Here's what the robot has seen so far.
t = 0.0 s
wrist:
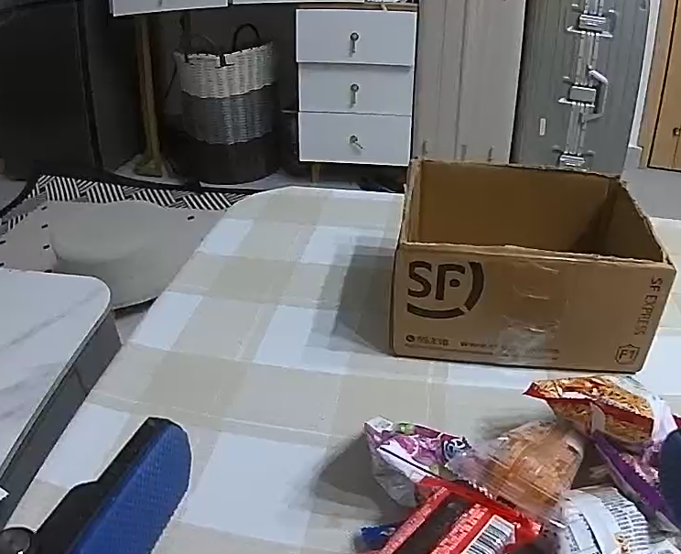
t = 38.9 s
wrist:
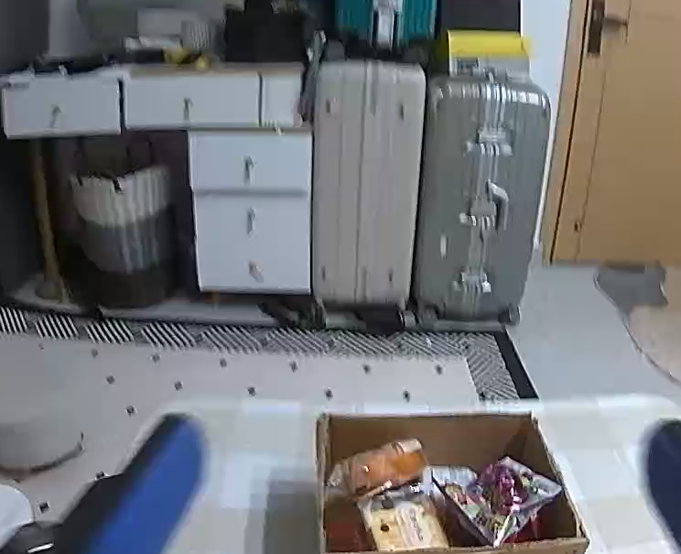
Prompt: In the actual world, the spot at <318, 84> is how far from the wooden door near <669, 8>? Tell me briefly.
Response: It's about 169 cm.

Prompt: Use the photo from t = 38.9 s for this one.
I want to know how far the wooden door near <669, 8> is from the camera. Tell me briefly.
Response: Close to 201 cm.

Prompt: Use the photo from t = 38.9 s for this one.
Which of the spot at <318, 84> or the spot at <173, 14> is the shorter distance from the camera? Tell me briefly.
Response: The spot at <318, 84>, by the look of it.

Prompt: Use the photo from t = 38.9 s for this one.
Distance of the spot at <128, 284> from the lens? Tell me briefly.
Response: It's 195 cm away.

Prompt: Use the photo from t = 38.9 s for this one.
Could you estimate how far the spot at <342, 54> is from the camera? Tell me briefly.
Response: It's roughly 169 cm from the lens.

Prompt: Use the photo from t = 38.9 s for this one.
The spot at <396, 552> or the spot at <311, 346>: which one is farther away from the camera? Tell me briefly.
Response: My answer is the spot at <311, 346>.

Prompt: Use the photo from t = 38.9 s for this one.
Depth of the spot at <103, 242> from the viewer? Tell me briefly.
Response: Roughly 189 cm.

